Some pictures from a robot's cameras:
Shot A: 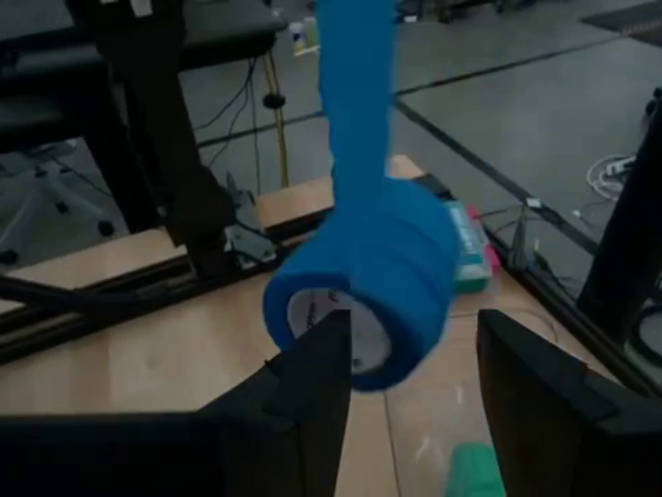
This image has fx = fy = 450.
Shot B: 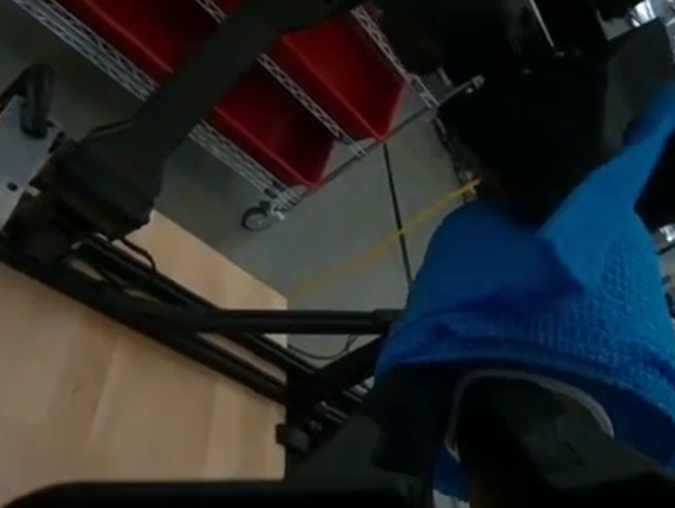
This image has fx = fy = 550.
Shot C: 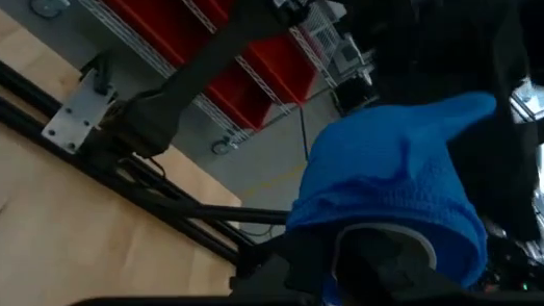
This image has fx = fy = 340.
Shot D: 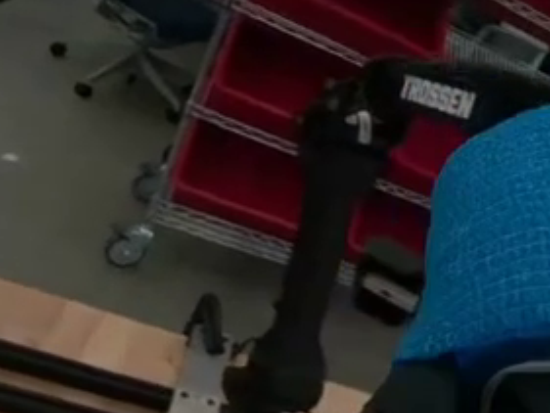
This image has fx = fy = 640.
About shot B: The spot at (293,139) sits 7.0 feet from the camera.
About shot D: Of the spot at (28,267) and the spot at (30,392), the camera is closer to the spot at (30,392).
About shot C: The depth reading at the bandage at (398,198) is 0.3 feet.
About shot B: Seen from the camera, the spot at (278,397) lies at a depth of 2.4 feet.
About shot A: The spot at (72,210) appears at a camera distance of 7.3 feet.
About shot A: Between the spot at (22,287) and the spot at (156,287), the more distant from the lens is the spot at (156,287).
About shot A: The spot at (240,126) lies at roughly 9.0 feet from the camera.
